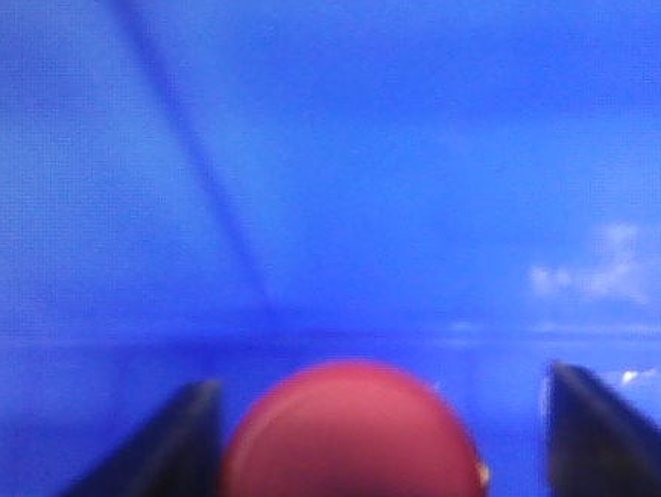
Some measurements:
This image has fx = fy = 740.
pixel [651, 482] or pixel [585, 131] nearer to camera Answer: I'd say pixel [651, 482].
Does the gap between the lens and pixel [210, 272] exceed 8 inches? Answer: no
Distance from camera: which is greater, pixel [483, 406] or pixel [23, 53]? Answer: I'd go with pixel [483, 406].
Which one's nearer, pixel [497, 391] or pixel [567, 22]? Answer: Closer: pixel [567, 22]
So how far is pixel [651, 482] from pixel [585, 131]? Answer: It's about 1.9 inches.
